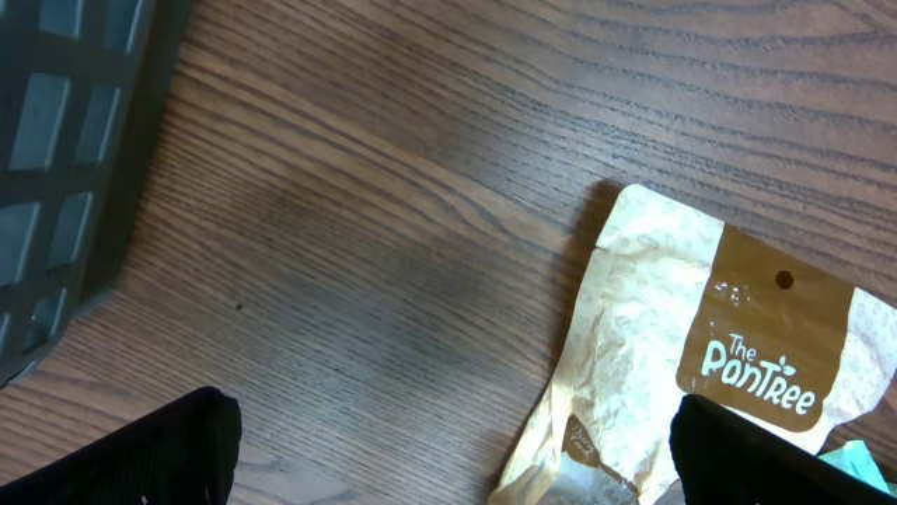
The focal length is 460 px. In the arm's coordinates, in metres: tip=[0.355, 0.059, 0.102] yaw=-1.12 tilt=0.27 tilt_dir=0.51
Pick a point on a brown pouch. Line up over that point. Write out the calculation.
Brown pouch: pixel (711, 317)
Going straight down, the gripper lands at: (452, 283)
Offset right in the picture ≈ 0.099 m
Offset up in the picture ≈ -0.004 m
Picture right, in the arm's axes = (cos(yaw), sin(yaw)) = (cos(-1.12), sin(-1.12)) = (0.436, -0.900)
Picture up, in the arm's axes = (-sin(yaw), cos(yaw)) = (0.900, 0.436)
Move = offset right · picture right + offset up · picture up = 0.099 · (0.436, -0.900) + (-0.004) · (0.900, 0.436) = (0.040, -0.091) m
New position = tip + move = (0.355, 0.059) + (0.040, -0.091) = (0.395, -0.032) m
Distance to move = √(0.040² + (-0.091)²) = 0.099 m
Lined up before the move (within 0.02 m)? 0.099 ≥ 0.02, so no
